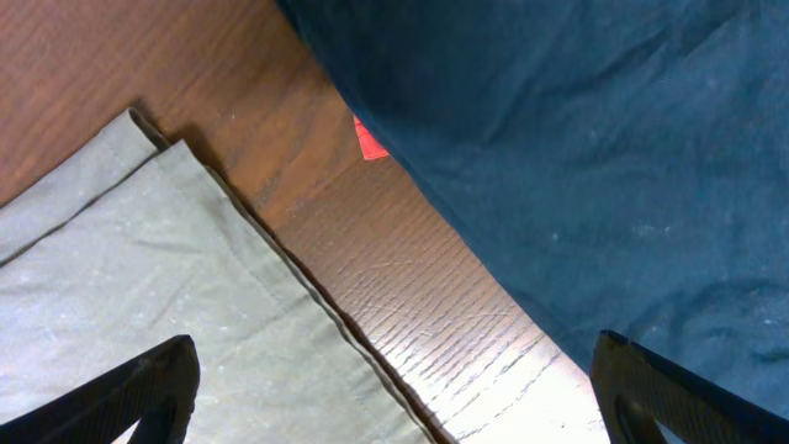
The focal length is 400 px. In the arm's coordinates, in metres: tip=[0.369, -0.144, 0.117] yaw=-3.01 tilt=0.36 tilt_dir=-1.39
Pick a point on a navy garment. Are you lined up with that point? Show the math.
Navy garment: pixel (580, 117)
Where the gripper would land: (395, 268)
Gap right in the picture ~ 0.093 m
Gap up in the picture ~ 0.080 m
Picture right, in the arm's axes = (cos(yaw), sin(yaw)) = (cos(-3.01), sin(-3.01)) = (-0.991, -0.131)
Picture up, in the arm's axes = (-sin(yaw), cos(yaw)) = (0.131, -0.991)
Move = gap right * picture right + gap up * picture up = 0.093 * (-0.991, -0.131) + 0.080 * (0.131, -0.991) = (-0.082, -0.091) m
New position = tip + move = (0.369, -0.144) + (-0.082, -0.091) = (0.287, -0.235) m
Distance to move = sqrt((-0.082)**2 + (-0.091)**2) = 0.122 m
Lined up (within 0.02 m)? 0.122 >= 0.02, so no
